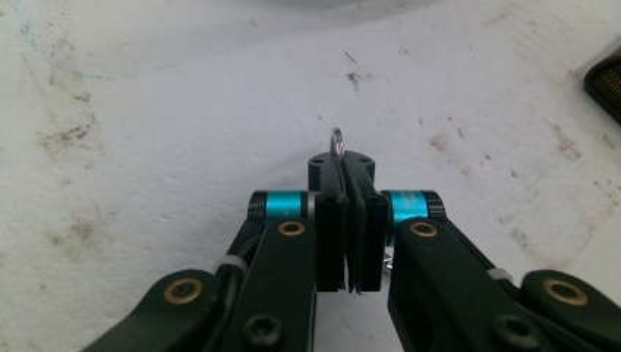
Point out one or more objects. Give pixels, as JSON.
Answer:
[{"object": "small silver metal ring", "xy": [337, 138]}]

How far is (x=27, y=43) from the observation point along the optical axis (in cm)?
12.8

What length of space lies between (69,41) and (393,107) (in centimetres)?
14.4

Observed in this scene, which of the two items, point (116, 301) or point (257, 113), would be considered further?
point (257, 113)

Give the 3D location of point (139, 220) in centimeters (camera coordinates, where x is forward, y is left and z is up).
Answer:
(10.5, 5.7, -1.5)

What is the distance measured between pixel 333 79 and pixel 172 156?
0.266 feet

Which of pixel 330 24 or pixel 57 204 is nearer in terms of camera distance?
pixel 57 204

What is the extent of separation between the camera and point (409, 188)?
13.3 centimetres

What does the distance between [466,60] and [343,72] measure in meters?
0.078

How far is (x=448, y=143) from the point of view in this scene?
14.9 centimetres

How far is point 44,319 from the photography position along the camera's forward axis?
0.088 metres

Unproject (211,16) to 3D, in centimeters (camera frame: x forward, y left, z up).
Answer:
(15.6, 4.9, 7.9)

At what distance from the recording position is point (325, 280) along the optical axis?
84mm

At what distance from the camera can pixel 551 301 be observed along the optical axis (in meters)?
0.054

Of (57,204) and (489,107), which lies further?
(489,107)

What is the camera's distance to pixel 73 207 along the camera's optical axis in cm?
10.3

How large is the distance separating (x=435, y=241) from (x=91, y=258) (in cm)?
9.9

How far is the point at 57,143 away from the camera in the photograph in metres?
0.112
